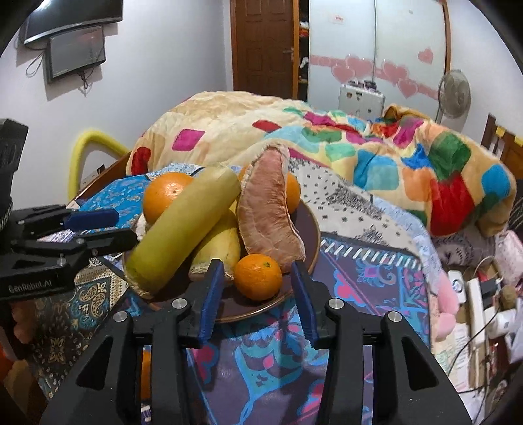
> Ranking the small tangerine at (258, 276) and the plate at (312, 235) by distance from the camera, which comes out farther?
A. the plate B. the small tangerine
A
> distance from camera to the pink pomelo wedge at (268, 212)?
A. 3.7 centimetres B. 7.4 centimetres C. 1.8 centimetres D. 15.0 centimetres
D
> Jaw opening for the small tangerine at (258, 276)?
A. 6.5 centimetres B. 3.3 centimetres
B
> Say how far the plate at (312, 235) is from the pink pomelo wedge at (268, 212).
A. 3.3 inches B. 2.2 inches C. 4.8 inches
B
